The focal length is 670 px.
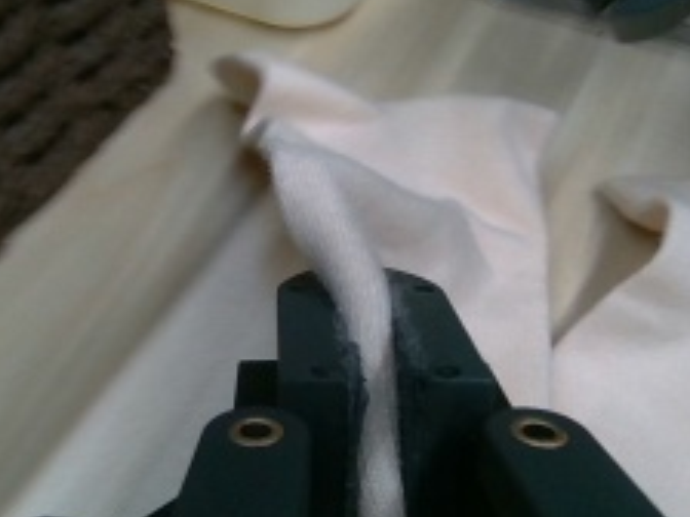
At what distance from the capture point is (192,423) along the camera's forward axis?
0.491ft

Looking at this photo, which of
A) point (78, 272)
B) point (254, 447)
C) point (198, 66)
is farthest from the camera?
point (198, 66)

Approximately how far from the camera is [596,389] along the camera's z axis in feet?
0.52

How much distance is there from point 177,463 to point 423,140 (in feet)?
0.35

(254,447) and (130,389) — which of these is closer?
(254,447)

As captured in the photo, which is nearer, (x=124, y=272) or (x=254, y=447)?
(x=254, y=447)

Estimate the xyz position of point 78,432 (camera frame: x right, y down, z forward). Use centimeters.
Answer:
(-6.1, 4.0, 14.7)

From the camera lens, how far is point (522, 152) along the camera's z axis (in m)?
0.19

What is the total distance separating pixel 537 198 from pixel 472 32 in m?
0.07

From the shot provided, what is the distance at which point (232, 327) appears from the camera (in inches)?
6.43

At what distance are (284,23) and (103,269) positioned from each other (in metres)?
0.10

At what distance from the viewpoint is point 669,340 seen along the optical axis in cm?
16.5

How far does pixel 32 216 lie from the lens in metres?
0.18

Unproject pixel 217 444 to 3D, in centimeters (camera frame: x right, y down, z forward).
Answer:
(-1.3, 1.9, 6.8)

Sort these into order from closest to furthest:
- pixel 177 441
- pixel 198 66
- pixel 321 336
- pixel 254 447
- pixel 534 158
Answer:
pixel 254 447, pixel 321 336, pixel 177 441, pixel 534 158, pixel 198 66

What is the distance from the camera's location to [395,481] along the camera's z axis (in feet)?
0.27

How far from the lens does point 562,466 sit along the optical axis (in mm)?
66

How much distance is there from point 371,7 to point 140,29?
0.271 ft

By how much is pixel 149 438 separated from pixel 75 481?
1.8cm

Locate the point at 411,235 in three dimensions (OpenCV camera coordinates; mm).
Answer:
(14, -5, 151)

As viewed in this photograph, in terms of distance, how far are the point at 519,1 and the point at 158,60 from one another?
0.402ft

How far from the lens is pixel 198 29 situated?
0.22 metres

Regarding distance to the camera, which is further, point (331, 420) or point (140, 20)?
point (140, 20)
